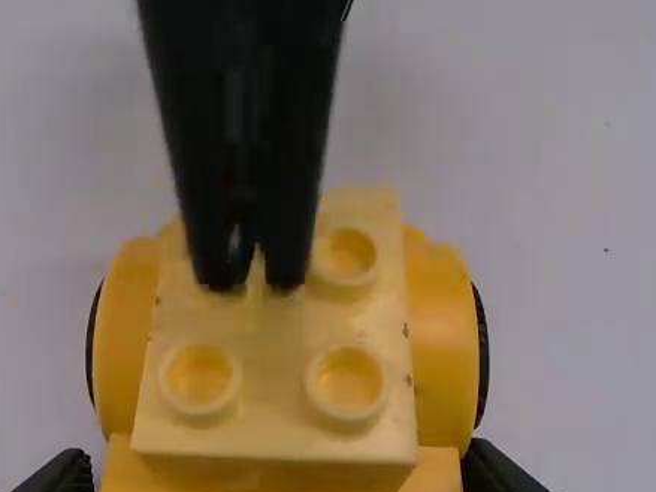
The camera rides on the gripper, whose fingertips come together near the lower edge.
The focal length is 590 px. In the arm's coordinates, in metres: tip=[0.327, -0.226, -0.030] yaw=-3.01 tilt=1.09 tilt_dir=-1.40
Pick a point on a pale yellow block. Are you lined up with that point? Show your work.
Pale yellow block: pixel (274, 403)
Spot straight below the gripper: (272, 477)
Error right in the picture: about 0.003 m
Error up in the picture: about 0.000 m
Picture right, in the arm's axes = (cos(yaw), sin(yaw)) = (cos(-3.01), sin(-3.01)) = (-0.991, -0.131)
Picture up, in the arm's axes = (-sin(yaw), cos(yaw)) = (0.131, -0.991)
Move = error right * picture right + error up * picture up = 0.003 * (-0.991, -0.131) + 0.000 * (0.131, -0.991) = (-0.003, 0.000) m
Goal = tip + move = (0.327, -0.226) + (-0.003, 0.000) = (0.324, -0.226) m
Length of the move = sqrt((-0.003)^2 + 0.000^2) = 0.003 m
Lined up (within 0.02 m)? 0.003 < 0.02, so yes
